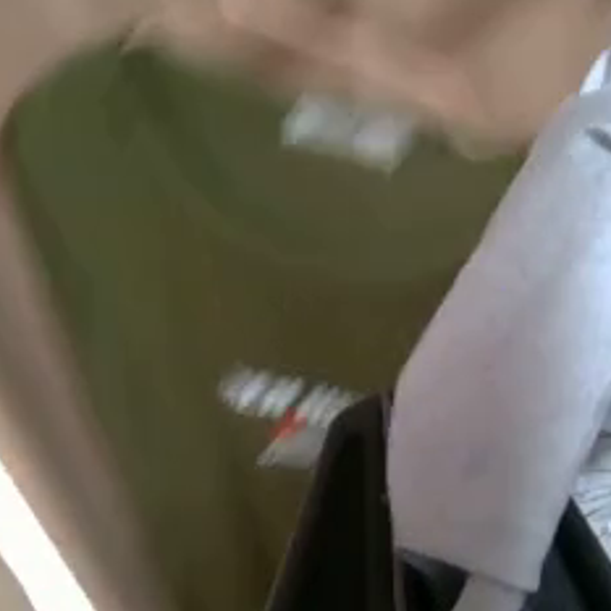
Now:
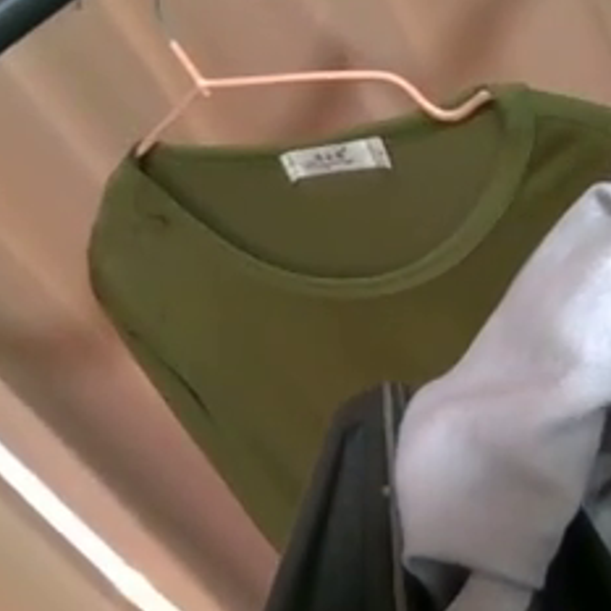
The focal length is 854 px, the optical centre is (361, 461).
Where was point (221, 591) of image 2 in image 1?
[40, 475]
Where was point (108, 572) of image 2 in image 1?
out of view
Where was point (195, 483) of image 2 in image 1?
[47, 364]
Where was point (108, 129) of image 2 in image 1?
out of view
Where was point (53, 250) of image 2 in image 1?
out of view
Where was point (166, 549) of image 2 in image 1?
out of view
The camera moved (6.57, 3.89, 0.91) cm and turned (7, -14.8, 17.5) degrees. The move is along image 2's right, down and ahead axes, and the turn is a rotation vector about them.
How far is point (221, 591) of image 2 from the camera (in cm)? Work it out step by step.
In image 1: (40, 475)
Lens distortion: small
Without the rotation = (40, 475) rotated by (-7, 14.8, -17.5) degrees = (302, 635)
Parallax in x = 302 − 221 = 81 px
Pixels from centre = 302 − 361 = -59 px
Depth = (focal length × move right − pixels from centre × move ahead) / parallax = (854 × 6.57 − (-59) × 0.91) / 81 = (5610.78 − (-53.69)) / 81 = 5664.47 / 81 = 69.9 cm
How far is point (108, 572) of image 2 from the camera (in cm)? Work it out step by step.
In image 1: out of view, so can't triangulate
Depth by eye ≈ 65.8 cm
